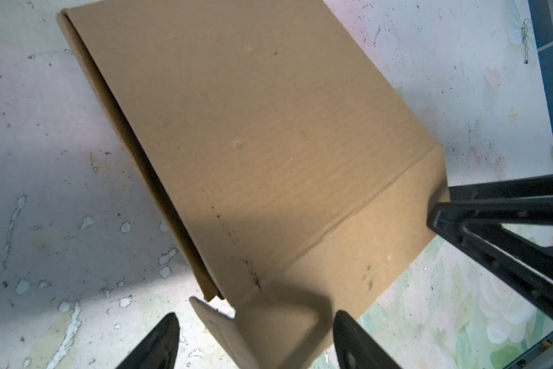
how to center the jaws on the box at <290, 162>? left or right, up or down, how much
In cm, please. right: 2 cm; up: 6 cm
What is the distance between the camera and the box at <290, 162> (cm)? 10 cm
